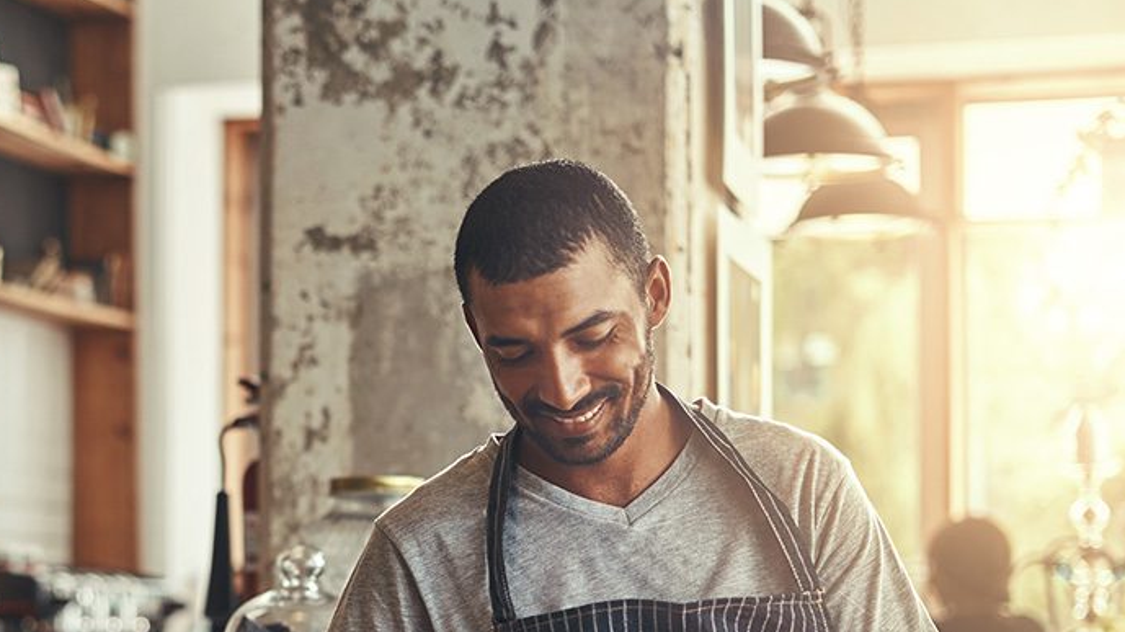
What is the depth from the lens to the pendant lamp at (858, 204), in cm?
541.0
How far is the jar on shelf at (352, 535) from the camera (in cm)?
320.3
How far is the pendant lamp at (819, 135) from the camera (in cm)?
500.4
